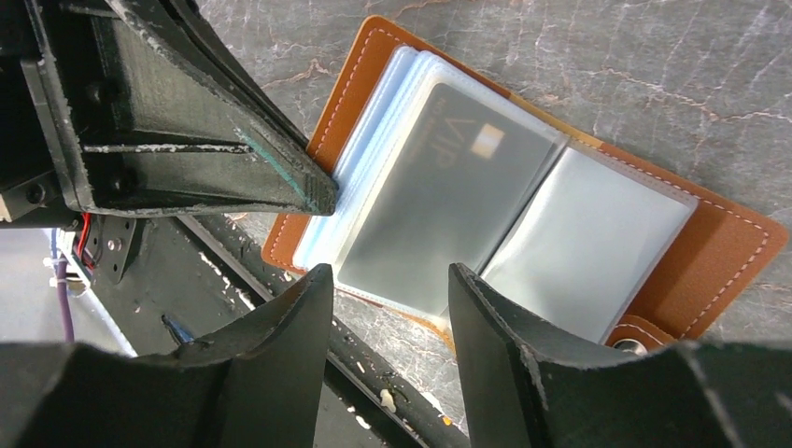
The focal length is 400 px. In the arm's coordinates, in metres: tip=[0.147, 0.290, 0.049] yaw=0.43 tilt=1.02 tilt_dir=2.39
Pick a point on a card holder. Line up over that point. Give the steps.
Card holder: at (729, 240)
Spot straight below the gripper: (405, 269)
Gap right in the picture ≈ 0.103 m
Gap up in the picture ≈ 0.012 m
Picture right, in the arm's axes = (cos(yaw), sin(yaw)) = (cos(0.43), sin(0.43)) = (0.909, 0.417)
Picture up, in the arm's axes = (-sin(yaw), cos(yaw)) = (-0.417, 0.909)
Move = gap right · picture right + gap up · picture up = 0.103 · (0.909, 0.417) + 0.012 · (-0.417, 0.909) = (0.089, 0.054) m
Target = tip + move = (0.147, 0.290) + (0.089, 0.054) = (0.236, 0.344) m
Length of the move = √(0.089² + 0.054²) = 0.104 m
Already lined up (within 0.02 m)? 0.104 ≥ 0.02, so no
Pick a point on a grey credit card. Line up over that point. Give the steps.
Grey credit card: at (460, 184)
Spot straight below the gripper: (405, 269)
Gap right in the picture ≈ 0.024 m
Gap up in the picture ≈ 0.032 m
Picture right, in the arm's axes = (cos(yaw), sin(yaw)) = (cos(0.43), sin(0.43)) = (0.909, 0.417)
Picture up, in the arm's axes = (-sin(yaw), cos(yaw)) = (-0.417, 0.909)
Move = gap right · picture right + gap up · picture up = 0.024 · (0.909, 0.417) + 0.032 · (-0.417, 0.909) = (0.008, 0.039) m
Target = tip + move = (0.147, 0.290) + (0.008, 0.039) = (0.155, 0.329) m
Length of the move = √(0.008² + 0.039²) = 0.040 m
Already lined up (within 0.02 m)? 0.040 ≥ 0.02, so no
